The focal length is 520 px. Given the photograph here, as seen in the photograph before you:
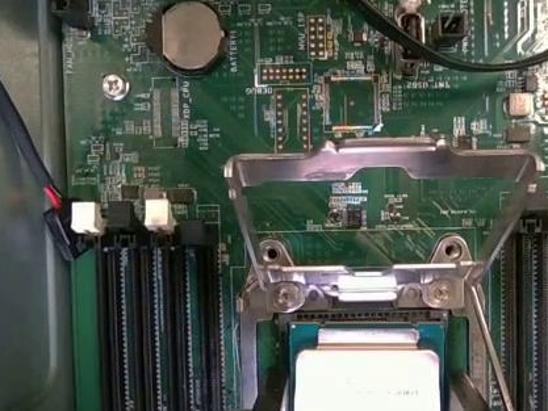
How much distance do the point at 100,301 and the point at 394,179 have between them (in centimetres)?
9.7

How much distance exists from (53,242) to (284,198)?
71mm

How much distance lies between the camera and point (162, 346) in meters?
0.16

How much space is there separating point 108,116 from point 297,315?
8.5 cm

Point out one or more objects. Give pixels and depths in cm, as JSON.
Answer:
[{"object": "socket", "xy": [351, 318], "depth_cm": 15.2}]

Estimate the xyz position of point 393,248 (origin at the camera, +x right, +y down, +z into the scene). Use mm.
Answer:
(37, 13, 157)

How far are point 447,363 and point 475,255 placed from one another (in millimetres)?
34

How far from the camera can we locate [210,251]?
0.16 m

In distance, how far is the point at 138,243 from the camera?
0.502ft

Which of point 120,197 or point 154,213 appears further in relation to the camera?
point 120,197

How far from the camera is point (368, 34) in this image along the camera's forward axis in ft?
0.53

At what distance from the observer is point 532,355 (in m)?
0.15

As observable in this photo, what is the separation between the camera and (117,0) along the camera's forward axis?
0.17 meters

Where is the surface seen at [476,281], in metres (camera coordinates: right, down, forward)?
(0.062, 0.023, 0.152)

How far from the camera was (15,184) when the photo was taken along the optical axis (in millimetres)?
148

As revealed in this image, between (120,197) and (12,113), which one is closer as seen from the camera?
(12,113)

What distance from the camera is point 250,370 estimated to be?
15.8cm
